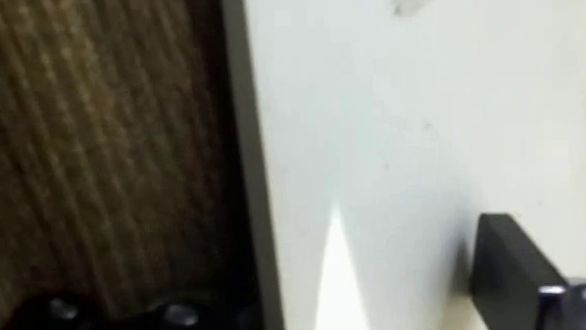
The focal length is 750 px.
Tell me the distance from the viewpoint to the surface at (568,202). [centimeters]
~19.4 centimeters.
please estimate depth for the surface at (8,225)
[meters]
~0.099 meters.
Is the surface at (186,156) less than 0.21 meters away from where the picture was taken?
Yes.
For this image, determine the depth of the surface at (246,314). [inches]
~4.8 inches.
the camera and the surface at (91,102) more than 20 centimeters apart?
No.
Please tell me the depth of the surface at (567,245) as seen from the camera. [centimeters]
~15.6 centimeters.
